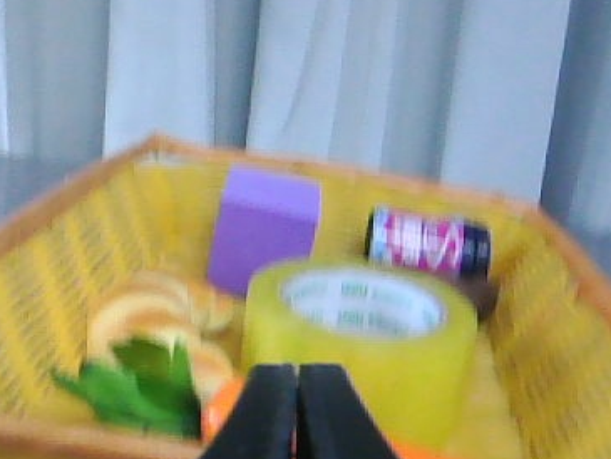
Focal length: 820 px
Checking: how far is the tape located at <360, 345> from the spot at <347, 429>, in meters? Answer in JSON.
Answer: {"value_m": 0.257}
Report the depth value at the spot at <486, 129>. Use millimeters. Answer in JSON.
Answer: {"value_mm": 750}
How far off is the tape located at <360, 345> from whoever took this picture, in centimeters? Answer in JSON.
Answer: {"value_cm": 34.8}
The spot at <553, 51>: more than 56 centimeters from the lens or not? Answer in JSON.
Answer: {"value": true}
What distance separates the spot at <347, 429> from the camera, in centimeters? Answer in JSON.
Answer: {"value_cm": 9.2}
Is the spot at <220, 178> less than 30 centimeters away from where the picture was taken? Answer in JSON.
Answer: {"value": false}
